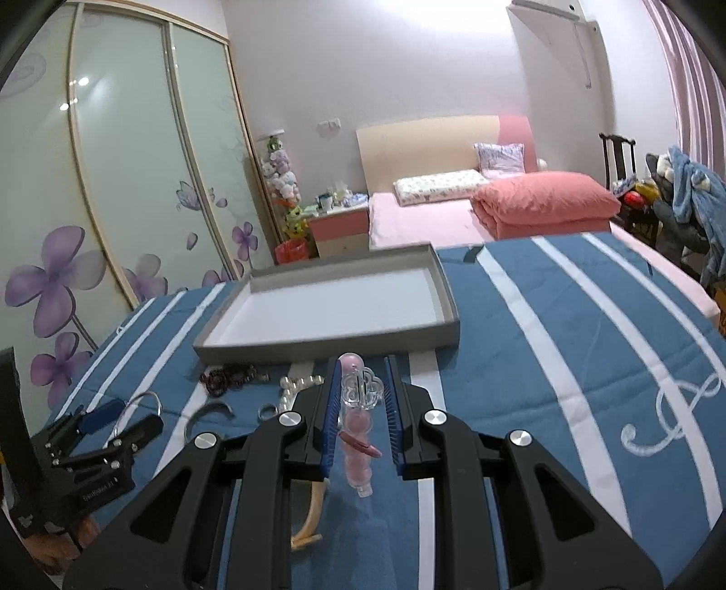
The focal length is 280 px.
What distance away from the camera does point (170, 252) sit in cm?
116.0

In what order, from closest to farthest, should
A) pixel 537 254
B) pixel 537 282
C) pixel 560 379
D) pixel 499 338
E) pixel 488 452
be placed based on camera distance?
1. pixel 488 452
2. pixel 560 379
3. pixel 499 338
4. pixel 537 282
5. pixel 537 254

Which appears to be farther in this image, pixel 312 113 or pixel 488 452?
pixel 312 113

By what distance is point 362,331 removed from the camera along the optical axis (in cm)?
33.4

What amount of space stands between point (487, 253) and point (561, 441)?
338 millimetres

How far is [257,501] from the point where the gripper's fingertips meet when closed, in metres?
0.089

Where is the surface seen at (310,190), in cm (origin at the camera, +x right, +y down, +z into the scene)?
(-44.3, -88.3, 223.6)

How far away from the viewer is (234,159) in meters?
1.778

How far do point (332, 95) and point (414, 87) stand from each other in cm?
65.3

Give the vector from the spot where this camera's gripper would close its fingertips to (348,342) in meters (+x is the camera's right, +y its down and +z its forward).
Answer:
(-0.015, 0.012, 0.153)

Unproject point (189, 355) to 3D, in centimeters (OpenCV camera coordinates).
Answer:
(-26.2, 9.2, 36.1)

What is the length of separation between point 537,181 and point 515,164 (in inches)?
38.19

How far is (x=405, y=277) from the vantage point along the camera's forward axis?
1.382 feet

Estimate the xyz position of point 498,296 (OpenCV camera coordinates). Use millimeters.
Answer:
(177, 2, 336)

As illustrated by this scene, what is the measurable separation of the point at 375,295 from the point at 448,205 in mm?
1487

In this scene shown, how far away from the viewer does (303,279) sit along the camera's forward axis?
1.549 ft

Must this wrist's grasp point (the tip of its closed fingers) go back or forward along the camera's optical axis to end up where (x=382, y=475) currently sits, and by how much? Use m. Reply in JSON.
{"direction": "forward", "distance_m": 0.051}

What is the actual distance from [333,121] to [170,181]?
135.5cm

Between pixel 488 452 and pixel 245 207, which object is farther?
pixel 245 207

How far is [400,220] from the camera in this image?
5.156 feet

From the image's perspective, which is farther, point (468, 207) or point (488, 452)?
point (468, 207)

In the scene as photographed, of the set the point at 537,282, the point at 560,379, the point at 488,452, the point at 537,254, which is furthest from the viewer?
the point at 537,254

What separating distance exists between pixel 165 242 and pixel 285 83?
5.349 ft

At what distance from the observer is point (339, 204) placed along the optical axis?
2.081 metres

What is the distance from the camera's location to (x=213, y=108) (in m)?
1.469

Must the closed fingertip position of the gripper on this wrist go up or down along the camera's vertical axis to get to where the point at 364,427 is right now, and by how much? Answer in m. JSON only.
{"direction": "down", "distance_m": 0.024}

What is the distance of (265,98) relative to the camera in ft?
5.953
